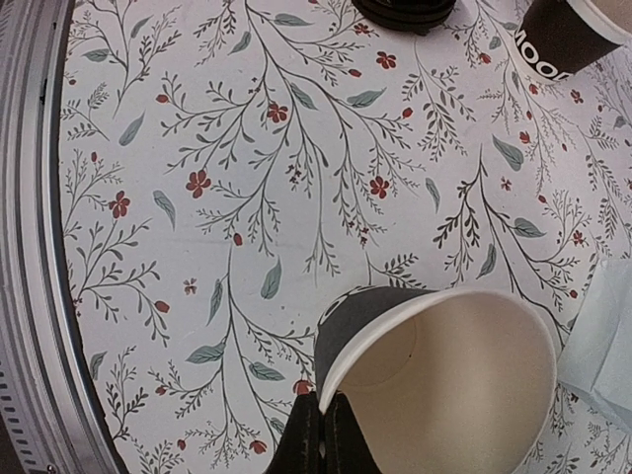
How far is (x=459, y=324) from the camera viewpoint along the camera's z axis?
142mm

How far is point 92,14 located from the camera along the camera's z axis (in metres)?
0.232

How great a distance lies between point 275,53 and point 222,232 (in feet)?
0.463

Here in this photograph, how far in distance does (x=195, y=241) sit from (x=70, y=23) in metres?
0.278

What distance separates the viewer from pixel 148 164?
0.715 ft

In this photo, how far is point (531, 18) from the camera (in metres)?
0.197

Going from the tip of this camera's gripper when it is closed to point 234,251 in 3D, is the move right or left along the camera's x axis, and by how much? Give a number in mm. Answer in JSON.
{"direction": "left", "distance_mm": 55}

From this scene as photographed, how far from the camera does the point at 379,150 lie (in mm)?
226

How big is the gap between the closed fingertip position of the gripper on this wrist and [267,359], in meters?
0.123

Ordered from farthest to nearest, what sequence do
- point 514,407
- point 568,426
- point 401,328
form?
point 568,426
point 401,328
point 514,407

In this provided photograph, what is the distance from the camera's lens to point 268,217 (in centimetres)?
21.8

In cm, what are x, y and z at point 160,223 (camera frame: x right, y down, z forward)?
(-10.8, -0.8, 21.4)

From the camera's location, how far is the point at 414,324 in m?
0.185

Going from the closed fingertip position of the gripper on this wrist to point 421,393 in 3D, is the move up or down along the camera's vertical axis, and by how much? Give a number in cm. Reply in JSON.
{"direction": "down", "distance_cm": 3.1}

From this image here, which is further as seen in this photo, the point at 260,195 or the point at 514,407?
the point at 260,195

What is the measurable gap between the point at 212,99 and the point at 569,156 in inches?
11.83

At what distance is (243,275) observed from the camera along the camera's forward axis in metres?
0.213

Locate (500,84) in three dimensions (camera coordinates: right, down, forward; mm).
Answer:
(155, -128, 238)

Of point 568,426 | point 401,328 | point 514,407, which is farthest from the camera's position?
point 568,426

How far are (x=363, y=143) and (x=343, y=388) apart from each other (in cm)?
16.1

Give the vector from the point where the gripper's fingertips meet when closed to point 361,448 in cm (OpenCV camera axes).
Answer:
(0.8, -0.5, -3.0)

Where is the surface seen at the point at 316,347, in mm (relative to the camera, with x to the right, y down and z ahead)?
(-1, 71, 205)

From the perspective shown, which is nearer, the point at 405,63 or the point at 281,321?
the point at 281,321

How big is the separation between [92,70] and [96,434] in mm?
304

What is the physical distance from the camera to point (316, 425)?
76 millimetres

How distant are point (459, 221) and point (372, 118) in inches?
3.77
